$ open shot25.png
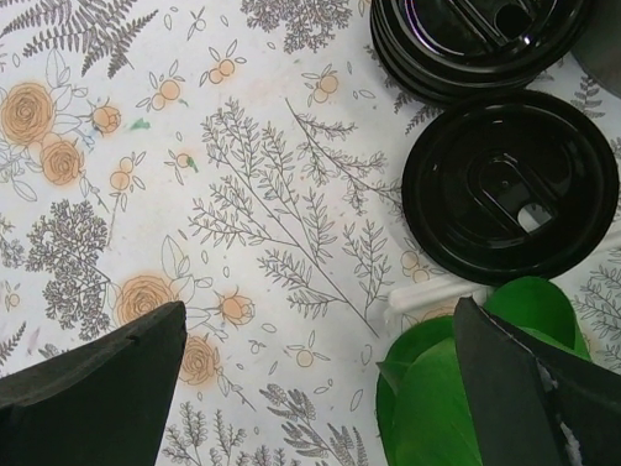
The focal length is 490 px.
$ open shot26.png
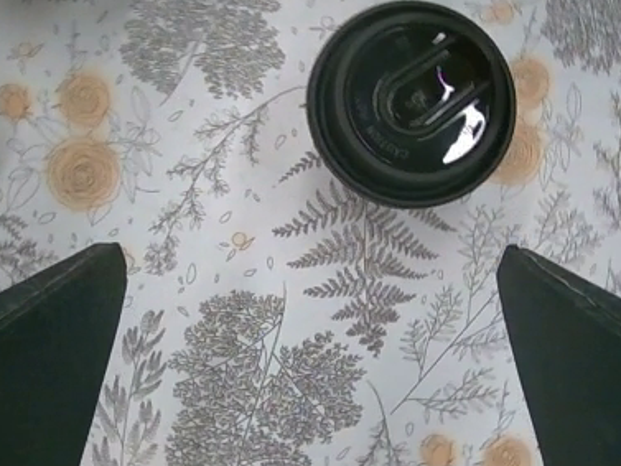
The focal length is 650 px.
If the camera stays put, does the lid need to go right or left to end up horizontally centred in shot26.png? left
